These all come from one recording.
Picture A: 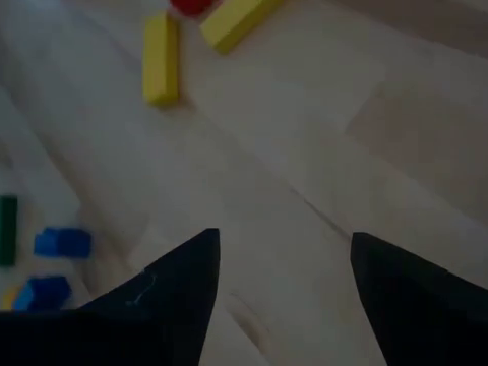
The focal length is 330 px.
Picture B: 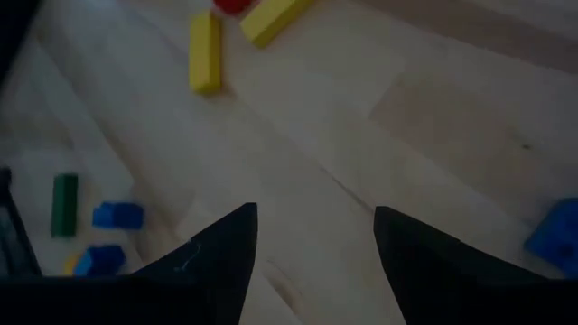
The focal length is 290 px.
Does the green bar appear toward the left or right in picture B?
Left.
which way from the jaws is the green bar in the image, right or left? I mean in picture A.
Left.
